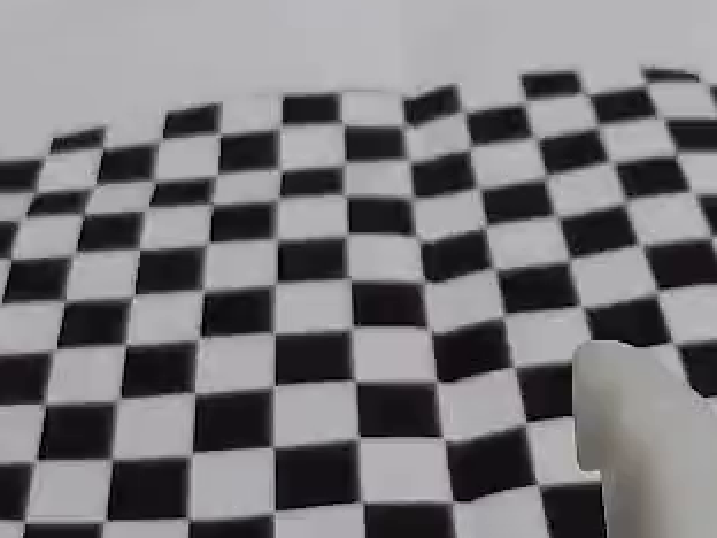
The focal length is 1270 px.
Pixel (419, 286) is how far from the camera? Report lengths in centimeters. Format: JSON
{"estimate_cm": 34.5}
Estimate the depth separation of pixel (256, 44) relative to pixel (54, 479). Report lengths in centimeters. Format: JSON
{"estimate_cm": 16.5}
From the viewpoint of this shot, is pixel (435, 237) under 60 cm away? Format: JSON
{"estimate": true}
